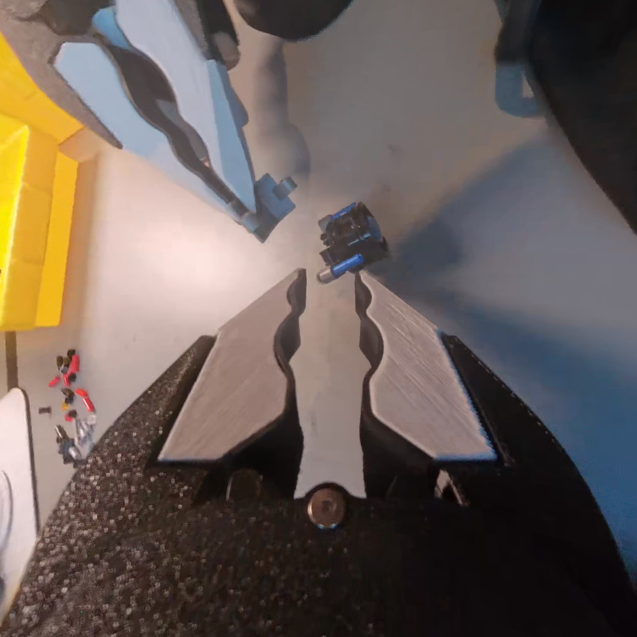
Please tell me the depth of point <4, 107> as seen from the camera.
13.1 in from the camera.
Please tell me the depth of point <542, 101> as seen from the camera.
5.3 in from the camera.
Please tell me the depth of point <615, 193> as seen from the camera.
4.5 in from the camera.
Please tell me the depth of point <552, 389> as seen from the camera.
5.0 in from the camera.
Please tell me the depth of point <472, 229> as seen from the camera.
5.8 in from the camera.
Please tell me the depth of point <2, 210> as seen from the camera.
18.7 in from the camera.
